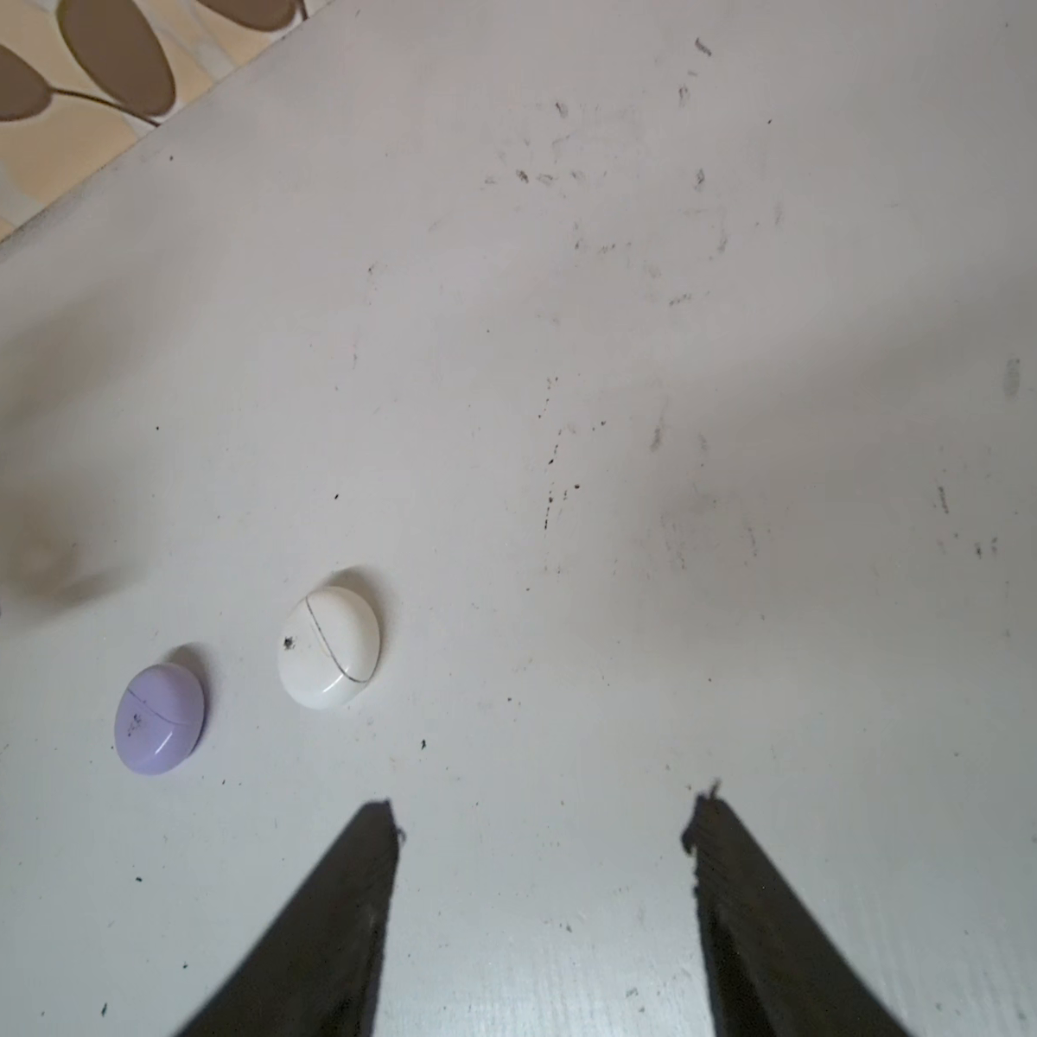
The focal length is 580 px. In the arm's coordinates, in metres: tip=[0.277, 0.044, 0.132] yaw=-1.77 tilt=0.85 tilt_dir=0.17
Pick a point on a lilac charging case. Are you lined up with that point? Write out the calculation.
Lilac charging case: pixel (161, 710)
Going straight down, the gripper lands at: (670, 761)
Offset right in the picture ~ -0.243 m
Offset up in the picture ~ 0.016 m
Picture right, in the arm's axes = (cos(yaw), sin(yaw)) = (cos(-1.77), sin(-1.77)) = (-0.198, -0.980)
Picture up, in the arm's axes = (-sin(yaw), cos(yaw)) = (0.980, -0.198)
Move = offset right * picture right + offset up * picture up = -0.243 * (-0.198, -0.980) + 0.016 * (0.980, -0.198) = (0.064, 0.235) m
Target = tip + move = (0.277, 0.044) + (0.064, 0.235) = (0.341, 0.279) m
Distance to move = sqrt(0.064**2 + 0.235**2) = 0.244 m
Lined up (within 0.02 m)? 0.244 >= 0.02, so no
